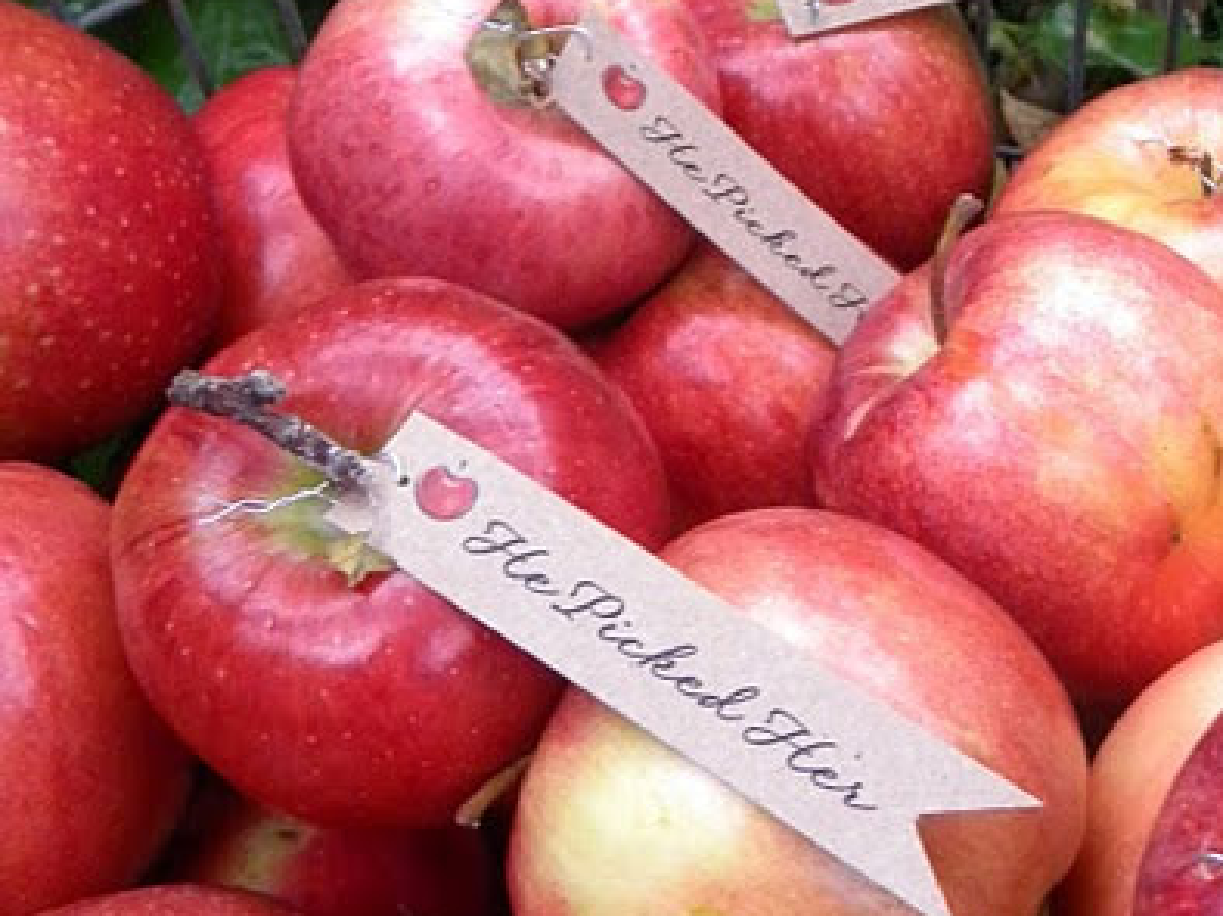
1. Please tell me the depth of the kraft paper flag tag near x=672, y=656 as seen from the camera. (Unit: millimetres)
439 mm
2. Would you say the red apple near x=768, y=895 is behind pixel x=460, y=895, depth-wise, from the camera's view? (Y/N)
N
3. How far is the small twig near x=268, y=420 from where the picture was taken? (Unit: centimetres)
44.5 cm
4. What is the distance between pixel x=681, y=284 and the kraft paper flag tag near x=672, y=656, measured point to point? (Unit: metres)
0.134 m
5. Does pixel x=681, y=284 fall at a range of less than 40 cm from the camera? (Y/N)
N
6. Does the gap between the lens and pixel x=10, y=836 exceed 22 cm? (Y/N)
Y
